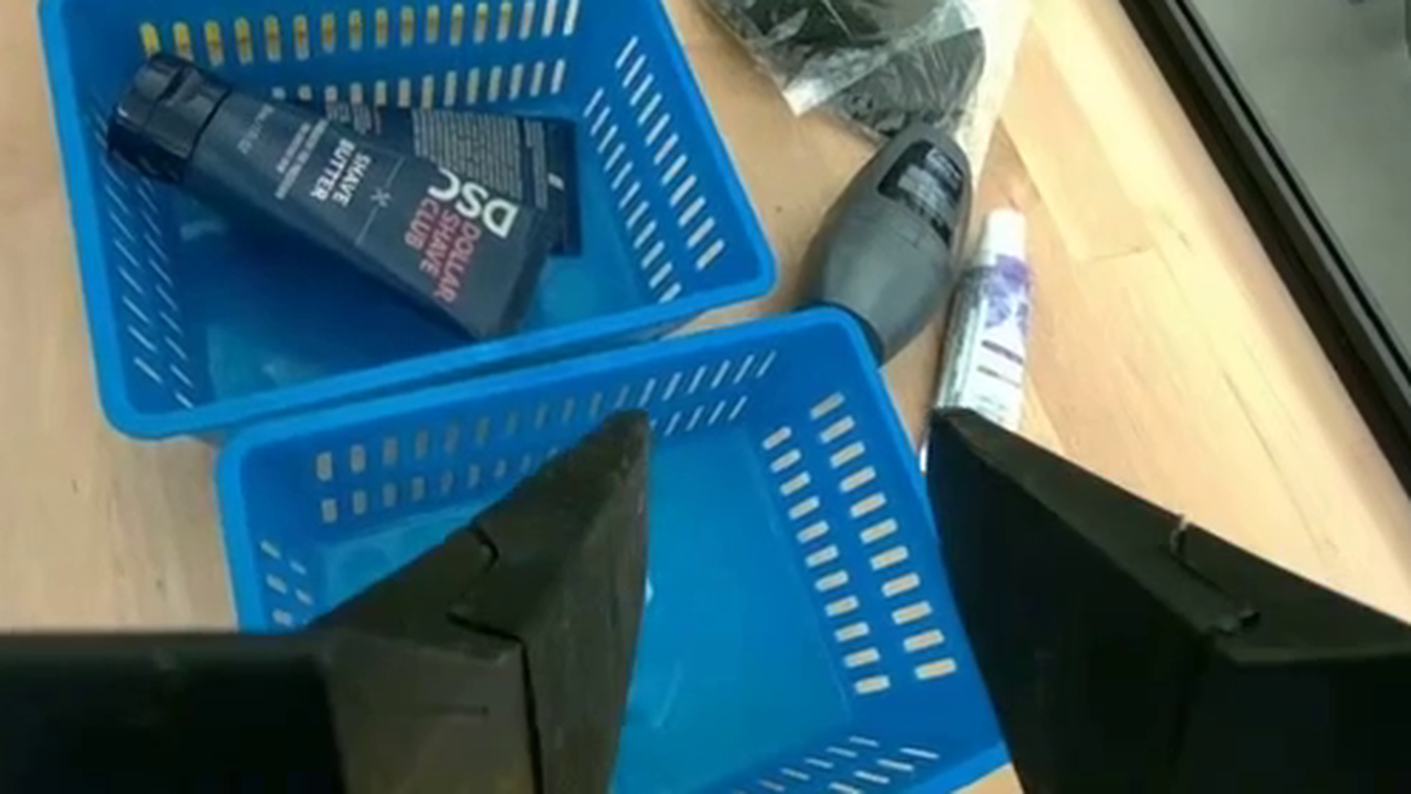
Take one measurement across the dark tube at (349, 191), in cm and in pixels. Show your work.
True size ≈ 10.3 cm
Edges: (133, 80), (534, 287)
Size in pixels = √((534 - 133)² + (287 - 80)²) = 451 px
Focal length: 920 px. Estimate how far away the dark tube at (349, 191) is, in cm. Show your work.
Distance = focal length · true size / size in pixels = 920 · 10.3 / 451 = 21.0 cm
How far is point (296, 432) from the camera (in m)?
0.182
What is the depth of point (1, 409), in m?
0.216
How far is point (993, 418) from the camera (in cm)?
30.3
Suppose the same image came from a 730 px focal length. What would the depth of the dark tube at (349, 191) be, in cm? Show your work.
Distance = focal length · true size / size in pixels = 730 · 10.3 / 451 = 16.7 cm
